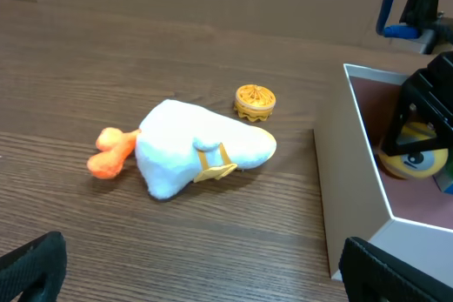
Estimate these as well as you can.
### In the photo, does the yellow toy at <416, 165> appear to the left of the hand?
Nope

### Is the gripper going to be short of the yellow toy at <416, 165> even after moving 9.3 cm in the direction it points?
Yep

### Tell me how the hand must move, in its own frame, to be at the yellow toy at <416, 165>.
21.4 cm right / 7.1 cm down / 17.6 cm forward

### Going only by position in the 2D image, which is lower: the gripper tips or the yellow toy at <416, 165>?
The gripper tips

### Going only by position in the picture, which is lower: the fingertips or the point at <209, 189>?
The fingertips

